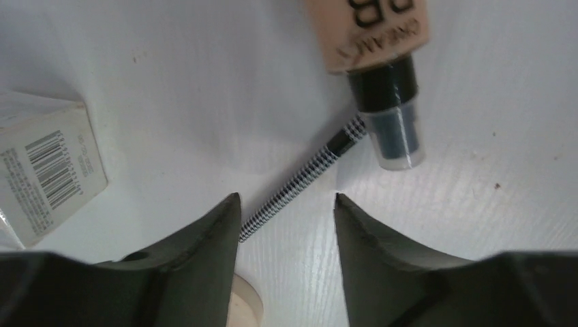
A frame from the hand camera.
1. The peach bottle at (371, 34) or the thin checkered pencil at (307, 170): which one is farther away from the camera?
The thin checkered pencil
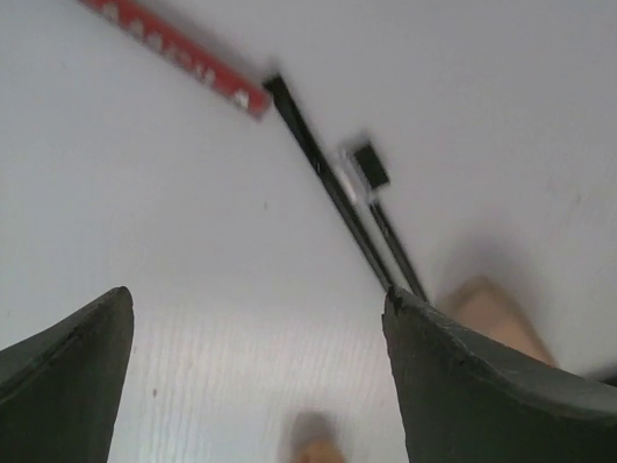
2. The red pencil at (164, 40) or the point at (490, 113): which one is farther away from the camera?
The point at (490, 113)
